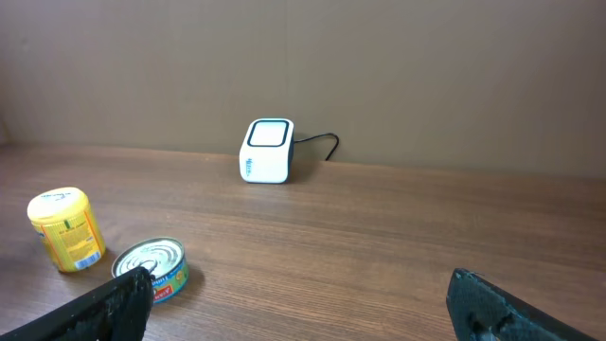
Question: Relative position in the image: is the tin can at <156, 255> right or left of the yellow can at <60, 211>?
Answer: Right.

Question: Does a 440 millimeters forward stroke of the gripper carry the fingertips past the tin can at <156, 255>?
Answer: Yes.

